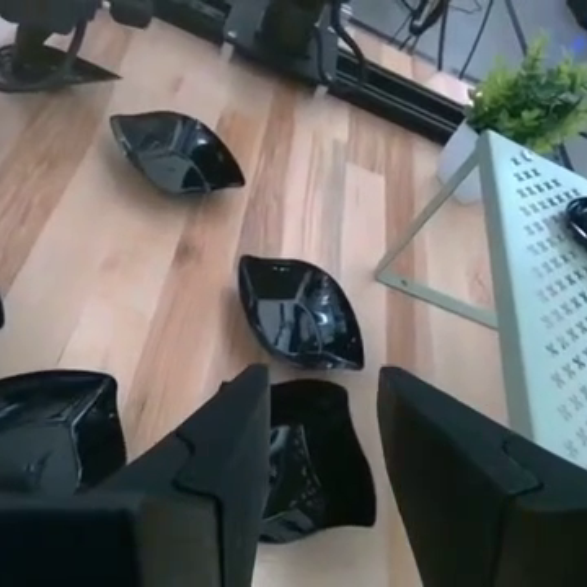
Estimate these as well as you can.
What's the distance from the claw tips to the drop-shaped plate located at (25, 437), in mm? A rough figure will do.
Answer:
Around 207 mm, I'd say.
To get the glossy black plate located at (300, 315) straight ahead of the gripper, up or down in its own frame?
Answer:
Go down.
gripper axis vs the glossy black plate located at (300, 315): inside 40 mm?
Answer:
Nope.
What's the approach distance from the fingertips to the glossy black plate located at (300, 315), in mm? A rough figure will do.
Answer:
Roughly 237 mm ahead of the tips.
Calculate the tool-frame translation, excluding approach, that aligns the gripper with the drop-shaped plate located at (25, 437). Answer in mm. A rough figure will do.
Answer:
Go 133 mm left and 101 mm down.
